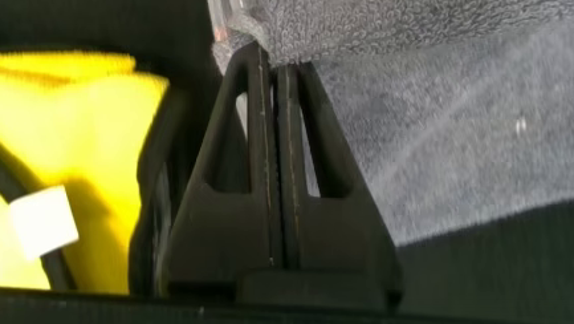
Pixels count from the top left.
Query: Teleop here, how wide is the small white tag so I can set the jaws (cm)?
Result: 2.2
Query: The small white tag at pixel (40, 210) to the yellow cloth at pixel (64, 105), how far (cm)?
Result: 4.4
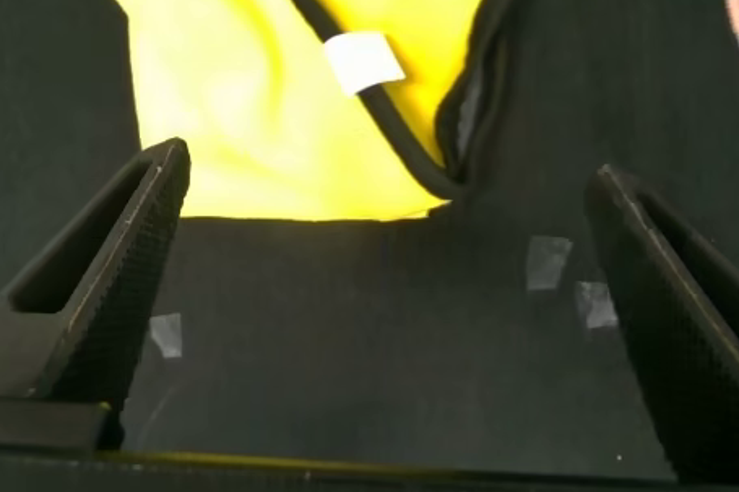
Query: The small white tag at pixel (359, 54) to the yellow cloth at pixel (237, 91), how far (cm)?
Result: 4.9
